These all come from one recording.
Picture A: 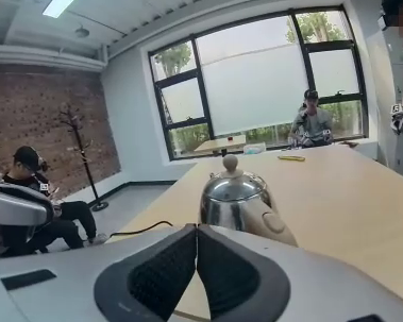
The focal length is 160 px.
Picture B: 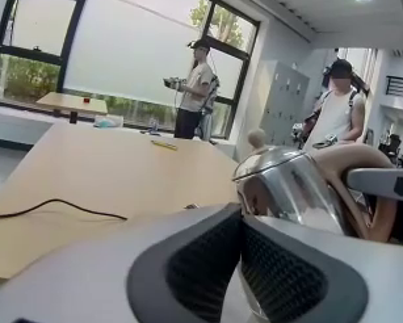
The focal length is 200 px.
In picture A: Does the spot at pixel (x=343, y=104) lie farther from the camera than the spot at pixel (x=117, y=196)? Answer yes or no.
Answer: No
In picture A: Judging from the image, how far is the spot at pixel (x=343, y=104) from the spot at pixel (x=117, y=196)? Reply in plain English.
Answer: roughly 4.13 m
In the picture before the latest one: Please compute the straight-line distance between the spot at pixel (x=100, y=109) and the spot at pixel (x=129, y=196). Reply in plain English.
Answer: About 1.78 m.
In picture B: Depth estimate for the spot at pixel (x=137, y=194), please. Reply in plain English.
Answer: Looks like 0.64 m.
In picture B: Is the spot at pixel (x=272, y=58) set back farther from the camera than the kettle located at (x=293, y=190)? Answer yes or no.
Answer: Yes
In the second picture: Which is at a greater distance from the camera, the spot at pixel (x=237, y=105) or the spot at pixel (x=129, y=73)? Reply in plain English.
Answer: Looks like the spot at pixel (x=237, y=105).
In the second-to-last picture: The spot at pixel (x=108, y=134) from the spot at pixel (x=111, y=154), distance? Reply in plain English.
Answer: Roughly 0.42 m.
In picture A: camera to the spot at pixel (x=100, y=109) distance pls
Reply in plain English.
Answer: 2.74 m from the camera.
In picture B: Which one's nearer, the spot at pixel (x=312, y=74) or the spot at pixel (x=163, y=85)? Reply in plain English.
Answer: I'd say the spot at pixel (x=163, y=85).
